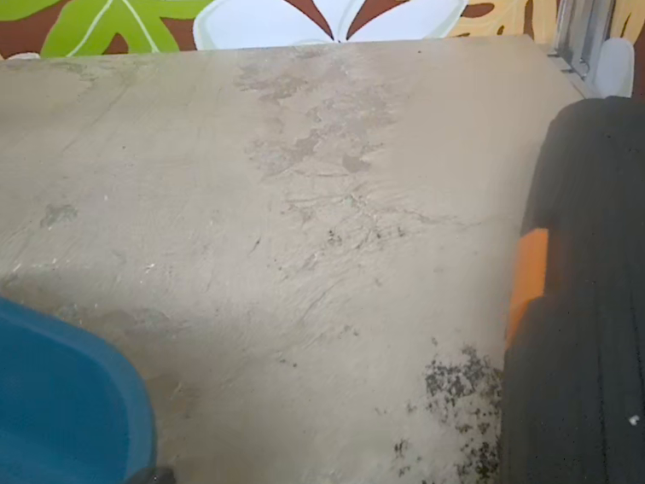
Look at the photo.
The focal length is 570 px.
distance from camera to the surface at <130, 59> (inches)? 18.2 in.
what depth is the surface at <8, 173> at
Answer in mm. About 365 mm.
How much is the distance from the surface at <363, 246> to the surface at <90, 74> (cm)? Around 25.8 cm.
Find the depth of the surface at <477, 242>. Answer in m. Roughly 0.297 m.
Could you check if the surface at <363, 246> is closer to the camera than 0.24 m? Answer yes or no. No.
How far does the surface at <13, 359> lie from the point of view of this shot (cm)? I'd say 21.1 cm.
